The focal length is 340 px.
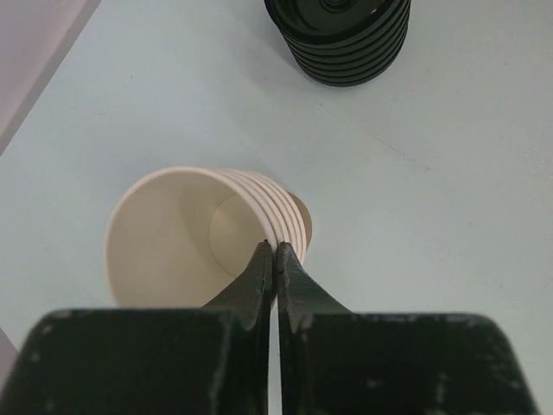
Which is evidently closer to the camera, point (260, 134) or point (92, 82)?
point (260, 134)

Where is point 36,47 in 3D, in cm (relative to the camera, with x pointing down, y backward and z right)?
(-17.4, -35.8, -26.0)

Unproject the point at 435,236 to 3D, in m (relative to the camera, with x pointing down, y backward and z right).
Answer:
(0.021, -0.263, 0.122)

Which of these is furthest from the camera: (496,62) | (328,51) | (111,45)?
(111,45)

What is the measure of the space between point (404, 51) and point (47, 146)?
37.5 cm

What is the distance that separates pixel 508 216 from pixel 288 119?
0.188 metres

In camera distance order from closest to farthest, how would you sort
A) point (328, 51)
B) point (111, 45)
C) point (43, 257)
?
point (328, 51) < point (111, 45) < point (43, 257)

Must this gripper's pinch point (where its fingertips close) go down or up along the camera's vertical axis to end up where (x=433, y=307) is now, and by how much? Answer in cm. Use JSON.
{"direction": "down", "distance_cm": 5.9}

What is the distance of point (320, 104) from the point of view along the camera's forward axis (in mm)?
284

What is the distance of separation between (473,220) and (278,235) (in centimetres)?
18.2

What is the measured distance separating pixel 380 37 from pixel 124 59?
0.258 metres

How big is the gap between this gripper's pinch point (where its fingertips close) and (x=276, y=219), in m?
0.015

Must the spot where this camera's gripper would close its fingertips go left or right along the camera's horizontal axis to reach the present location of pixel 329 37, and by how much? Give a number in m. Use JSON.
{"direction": "right", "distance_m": 0.032}

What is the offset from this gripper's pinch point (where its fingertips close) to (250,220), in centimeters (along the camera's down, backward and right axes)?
(-1.1, -6.4, -1.7)

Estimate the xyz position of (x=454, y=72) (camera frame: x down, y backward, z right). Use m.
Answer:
(-0.105, -0.256, 0.133)

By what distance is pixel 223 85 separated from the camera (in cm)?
30.9

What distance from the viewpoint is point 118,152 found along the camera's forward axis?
0.343m

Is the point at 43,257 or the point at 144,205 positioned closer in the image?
the point at 144,205

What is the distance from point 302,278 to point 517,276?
8.95 inches

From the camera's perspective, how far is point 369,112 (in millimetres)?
274

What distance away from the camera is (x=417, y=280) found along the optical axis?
0.267 m

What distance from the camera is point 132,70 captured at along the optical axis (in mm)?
336

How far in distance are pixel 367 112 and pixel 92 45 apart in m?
0.292

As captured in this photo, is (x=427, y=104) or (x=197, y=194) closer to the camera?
(x=197, y=194)

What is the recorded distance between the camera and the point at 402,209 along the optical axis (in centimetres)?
26.9

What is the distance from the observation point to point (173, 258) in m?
0.190

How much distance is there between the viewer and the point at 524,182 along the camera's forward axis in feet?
0.805
